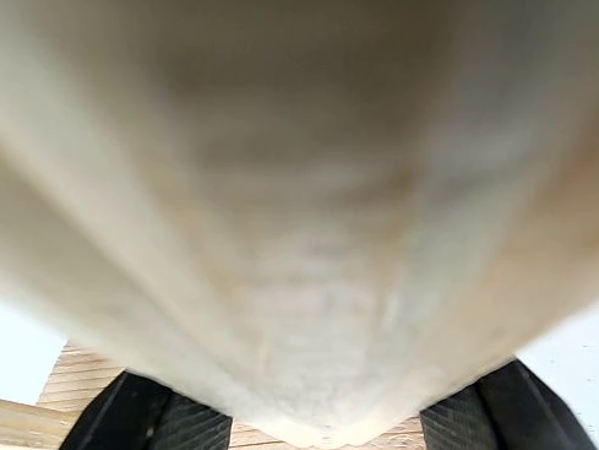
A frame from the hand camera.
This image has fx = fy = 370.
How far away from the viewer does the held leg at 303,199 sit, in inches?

About 1.6 inches

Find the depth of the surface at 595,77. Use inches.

About 1.4 inches

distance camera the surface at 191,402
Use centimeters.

About 6.4 centimeters

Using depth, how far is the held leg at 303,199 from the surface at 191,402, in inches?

About 1.8 inches

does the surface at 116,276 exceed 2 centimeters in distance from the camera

Yes

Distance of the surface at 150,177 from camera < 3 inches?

Yes

